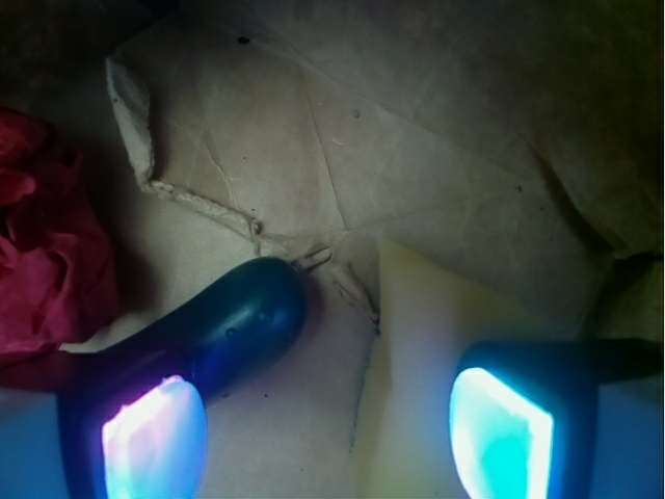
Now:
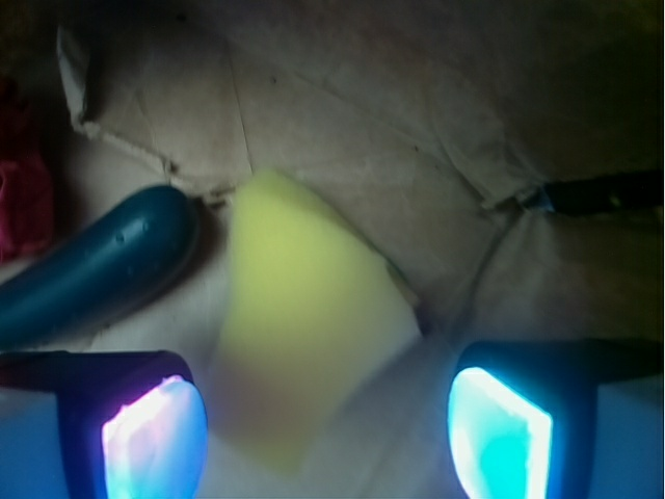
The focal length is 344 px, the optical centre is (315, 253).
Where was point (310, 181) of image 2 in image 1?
[408, 230]
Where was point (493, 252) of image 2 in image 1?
[606, 300]
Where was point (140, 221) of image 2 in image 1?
[252, 310]
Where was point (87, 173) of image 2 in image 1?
[151, 232]
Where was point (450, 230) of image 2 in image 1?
[558, 276]
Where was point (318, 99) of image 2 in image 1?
[409, 135]
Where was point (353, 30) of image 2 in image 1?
[456, 59]
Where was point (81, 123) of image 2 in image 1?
[149, 182]
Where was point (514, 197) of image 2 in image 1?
[642, 250]
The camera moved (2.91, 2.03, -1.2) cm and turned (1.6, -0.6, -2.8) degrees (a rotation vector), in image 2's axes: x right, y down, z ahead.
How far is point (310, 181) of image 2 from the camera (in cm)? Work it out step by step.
Same point in image 1: (408, 230)
Lens distortion: small
Without the rotation = (408, 230) rotated by (-1.6, 0.6, 2.8) degrees = (413, 244)
Parallax in x = 413 − 310 = 103 px
Pixels from centre = 413 − 315 = 98 px
Depth = (focal length × move right − pixels from centre × move ahead) / parallax = (344 × 2.91 − 98 × (-1.2)) / 103 = (1001.04 − (-117.6)) / 103 = 1118.64 / 103 = 10.9 cm
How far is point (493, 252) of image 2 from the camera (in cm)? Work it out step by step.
Same point in image 1: (606, 300)
Lens distortion: too large to triangulate
Estimated depth ≈ 10.1 cm
